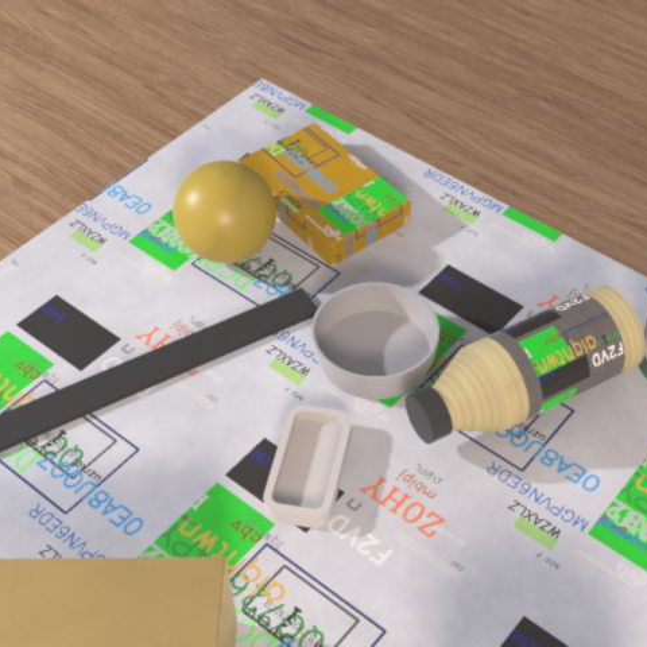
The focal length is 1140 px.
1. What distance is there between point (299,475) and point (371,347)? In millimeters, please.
103 millimetres
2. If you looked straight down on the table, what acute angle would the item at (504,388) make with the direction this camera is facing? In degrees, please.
63°
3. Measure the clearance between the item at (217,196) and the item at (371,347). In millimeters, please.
64 millimetres
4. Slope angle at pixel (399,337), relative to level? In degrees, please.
0°
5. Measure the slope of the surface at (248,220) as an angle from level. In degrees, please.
64°
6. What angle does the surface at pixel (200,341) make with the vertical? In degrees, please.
90°
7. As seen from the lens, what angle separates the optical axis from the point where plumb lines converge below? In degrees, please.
41°
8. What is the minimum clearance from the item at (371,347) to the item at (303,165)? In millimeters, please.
43 millimetres
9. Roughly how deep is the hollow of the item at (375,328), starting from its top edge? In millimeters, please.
21 millimetres
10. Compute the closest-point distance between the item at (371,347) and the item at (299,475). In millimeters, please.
18 millimetres
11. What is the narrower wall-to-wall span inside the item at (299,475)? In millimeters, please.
29 millimetres
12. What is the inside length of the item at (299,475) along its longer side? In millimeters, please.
64 millimetres
